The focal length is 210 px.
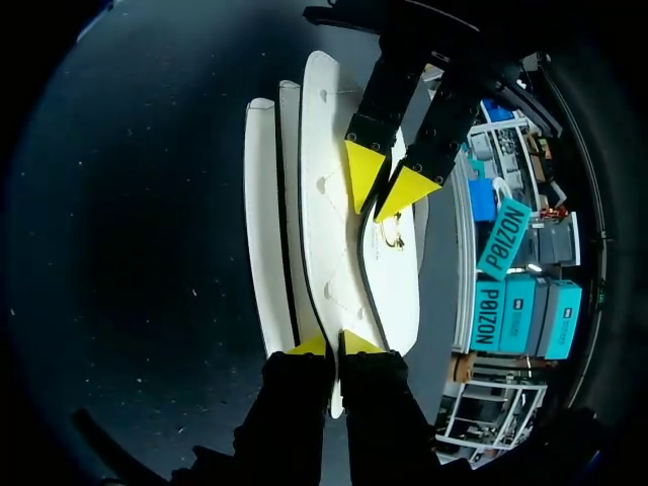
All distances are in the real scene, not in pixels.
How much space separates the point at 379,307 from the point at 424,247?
0.20m

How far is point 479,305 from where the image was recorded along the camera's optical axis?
808 mm

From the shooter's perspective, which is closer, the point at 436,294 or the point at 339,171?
the point at 339,171

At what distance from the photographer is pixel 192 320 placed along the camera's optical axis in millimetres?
87

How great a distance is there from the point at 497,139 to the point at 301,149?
2.97m

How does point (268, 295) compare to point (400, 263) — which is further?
point (400, 263)

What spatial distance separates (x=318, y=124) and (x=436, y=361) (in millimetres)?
464

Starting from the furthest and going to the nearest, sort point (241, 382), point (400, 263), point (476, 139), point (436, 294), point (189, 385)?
point (476, 139) > point (436, 294) > point (400, 263) > point (241, 382) > point (189, 385)

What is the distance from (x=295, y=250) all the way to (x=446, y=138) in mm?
94

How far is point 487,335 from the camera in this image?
2.533 feet

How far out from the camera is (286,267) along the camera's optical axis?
0.398 ft

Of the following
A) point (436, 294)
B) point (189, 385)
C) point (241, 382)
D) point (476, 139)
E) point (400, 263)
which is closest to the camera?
point (189, 385)

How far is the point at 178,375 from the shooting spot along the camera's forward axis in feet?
0.25

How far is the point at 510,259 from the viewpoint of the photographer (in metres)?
0.68

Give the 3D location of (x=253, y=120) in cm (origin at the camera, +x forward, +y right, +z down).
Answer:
(11.2, -5.3, -8.4)

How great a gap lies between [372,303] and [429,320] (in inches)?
9.74

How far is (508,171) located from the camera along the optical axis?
5.827ft

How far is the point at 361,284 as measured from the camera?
121 millimetres

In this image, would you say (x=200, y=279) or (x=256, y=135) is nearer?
(x=200, y=279)

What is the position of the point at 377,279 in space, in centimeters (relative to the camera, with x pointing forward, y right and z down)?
(12.8, 2.5, 1.7)

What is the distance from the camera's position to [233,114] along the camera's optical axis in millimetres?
103

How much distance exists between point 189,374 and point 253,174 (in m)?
0.12

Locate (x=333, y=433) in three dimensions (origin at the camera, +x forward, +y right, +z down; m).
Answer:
(0.152, -0.002, 0.178)
